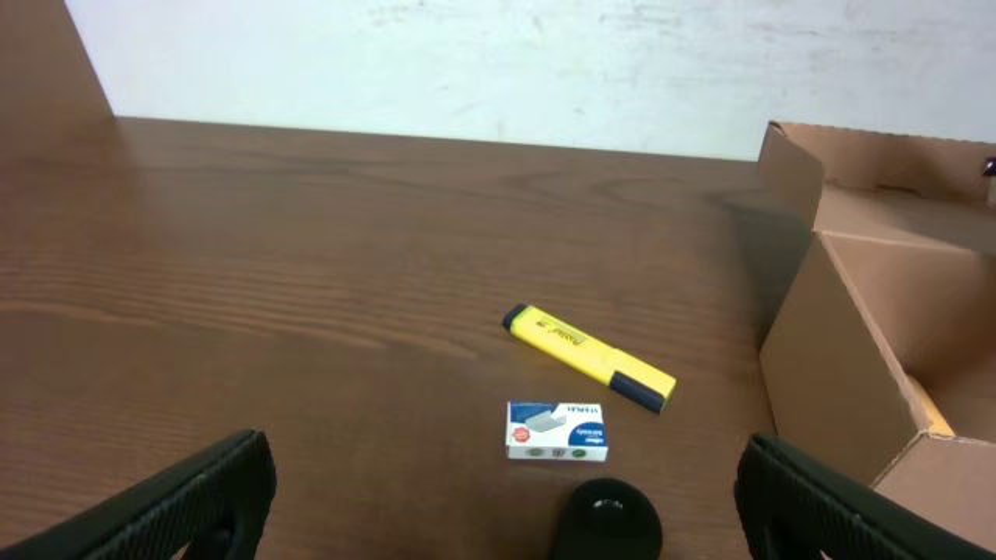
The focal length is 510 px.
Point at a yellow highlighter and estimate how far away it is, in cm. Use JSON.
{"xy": [617, 371], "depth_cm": 30.6}
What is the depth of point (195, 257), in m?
0.407
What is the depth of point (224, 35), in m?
0.568
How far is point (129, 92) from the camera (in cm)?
62.1
